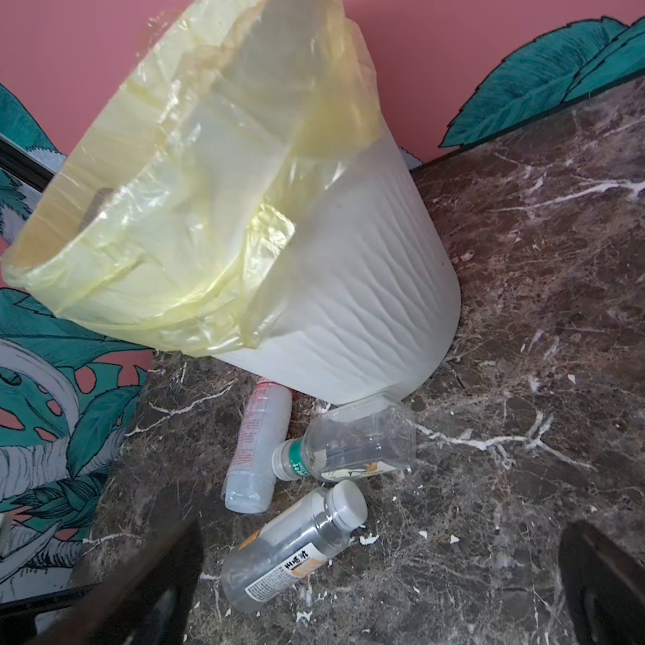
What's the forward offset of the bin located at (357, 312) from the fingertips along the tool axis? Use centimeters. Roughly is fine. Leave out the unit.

18

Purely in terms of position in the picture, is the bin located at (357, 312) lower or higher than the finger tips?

higher

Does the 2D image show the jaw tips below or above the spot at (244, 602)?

above

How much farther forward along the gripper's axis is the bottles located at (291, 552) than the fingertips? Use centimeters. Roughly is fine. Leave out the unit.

15

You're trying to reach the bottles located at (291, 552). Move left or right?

left

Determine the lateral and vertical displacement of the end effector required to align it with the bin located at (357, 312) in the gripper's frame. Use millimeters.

left by 17, down by 21

